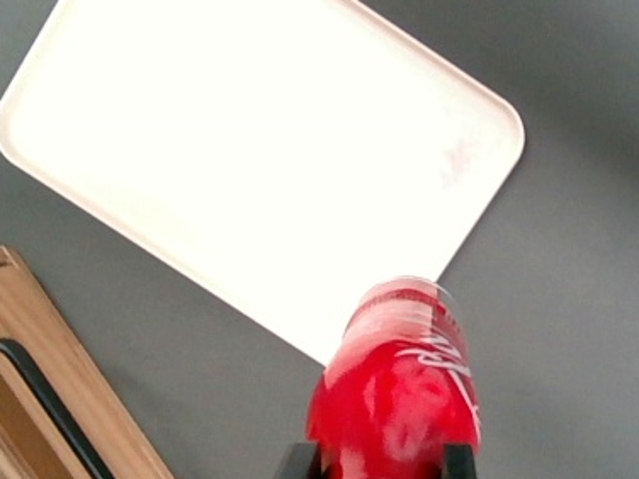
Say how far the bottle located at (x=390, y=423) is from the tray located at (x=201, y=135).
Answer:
roughly 446 millimeters
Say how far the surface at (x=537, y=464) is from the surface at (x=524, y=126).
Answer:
roughly 296 millimeters
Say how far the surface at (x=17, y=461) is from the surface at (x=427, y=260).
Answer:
roughly 328 millimeters
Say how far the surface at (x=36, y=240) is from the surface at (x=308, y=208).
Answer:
roughly 236 millimeters
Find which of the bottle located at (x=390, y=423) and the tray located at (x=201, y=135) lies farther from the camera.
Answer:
the tray
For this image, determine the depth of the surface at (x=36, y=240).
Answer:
roughly 597 millimeters
